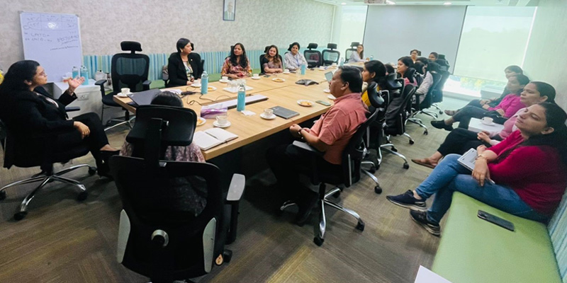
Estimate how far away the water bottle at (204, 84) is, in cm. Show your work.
Edge pixels: (204, 70), (204, 94)
Physical span ≈ 24.2 cm
Span in the image = 94 - 70 = 24 px
Focal length ≈ 290 px
Depth = focal length * physical span / span in the image = 290 * 24.2 / 24 = 292.4 cm
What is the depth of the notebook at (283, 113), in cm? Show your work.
Edge pixels: (271, 107), (296, 116)
Physical span ≈ 23.2 cm
Span in the image = sqrt((296 - 271)^2 + (116 - 107)^2) = 27 px
Depth = focal length * physical span / span in the image = 290 * 23.2 / 27 = 249.2 cm
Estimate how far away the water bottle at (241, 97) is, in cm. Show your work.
Edge pixels: (242, 83), (240, 111)
Physical span ≈ 24.1 cm
Span in the image = sqrt((242 - 240)^2 + (111 - 83)^2) = 28 px
Depth = focal length * physical span / span in the image = 290 * 24.1 / 28 = 249.6 cm
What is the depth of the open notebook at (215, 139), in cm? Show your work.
Edge pixels: (193, 141), (237, 136)
Physical span ≈ 28.6 cm
Span in the image = sqrt((237 - 193)^2 + (141 - 136)^2) = 44 px
Depth = focal length * physical span / span in the image = 290 * 28.6 / 44 = 188.5 cm
